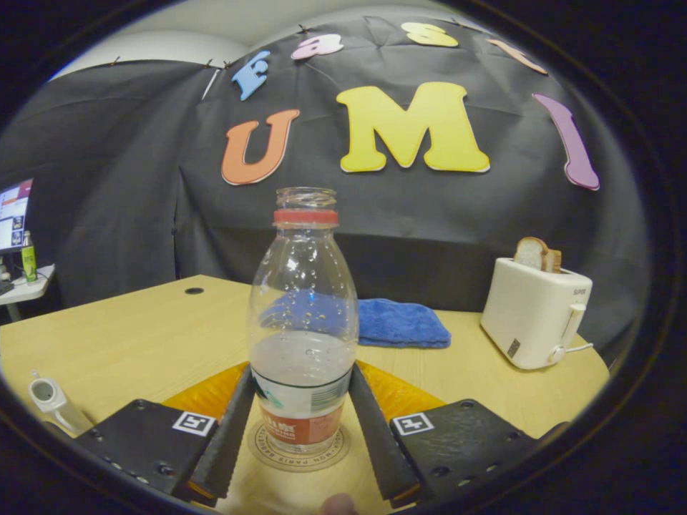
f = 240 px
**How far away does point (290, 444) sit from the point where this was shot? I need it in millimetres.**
103 millimetres

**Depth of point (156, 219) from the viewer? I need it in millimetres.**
728 millimetres

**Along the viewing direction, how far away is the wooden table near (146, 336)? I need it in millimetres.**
264 millimetres

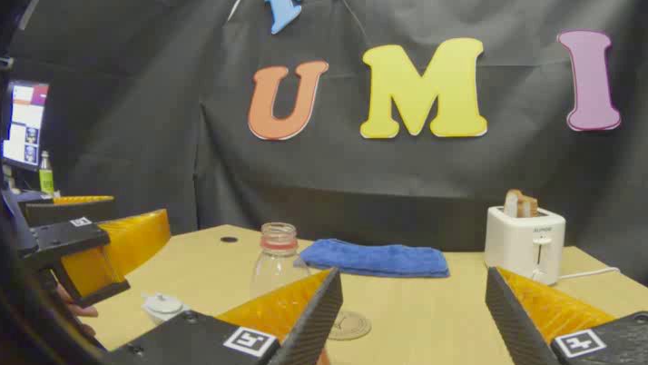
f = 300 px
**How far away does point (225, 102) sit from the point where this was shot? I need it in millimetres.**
1133 millimetres

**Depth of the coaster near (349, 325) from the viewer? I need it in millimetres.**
400 millimetres

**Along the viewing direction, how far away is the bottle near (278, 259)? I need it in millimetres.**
217 millimetres

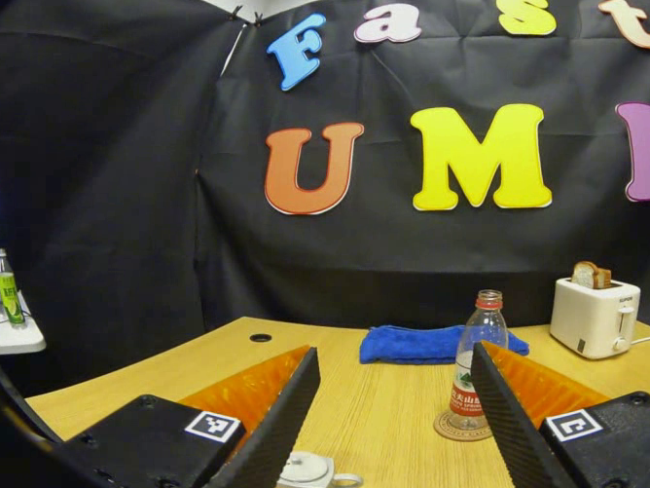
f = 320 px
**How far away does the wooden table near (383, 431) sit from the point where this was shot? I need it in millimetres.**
334 millimetres

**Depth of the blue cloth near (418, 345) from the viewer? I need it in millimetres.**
581 millimetres

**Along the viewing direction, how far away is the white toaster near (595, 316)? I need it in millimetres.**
370 millimetres

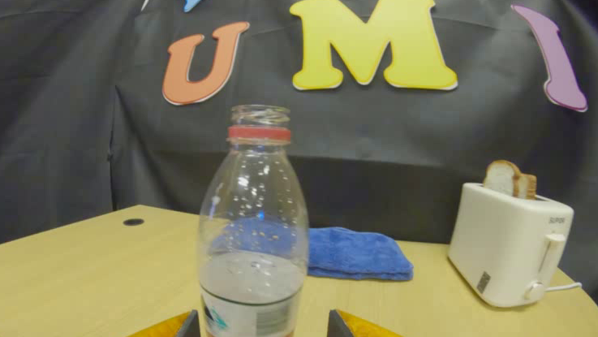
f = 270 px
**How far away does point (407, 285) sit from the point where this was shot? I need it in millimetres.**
321 millimetres

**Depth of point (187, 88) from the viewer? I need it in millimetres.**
696 millimetres

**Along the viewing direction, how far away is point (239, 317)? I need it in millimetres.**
108 millimetres

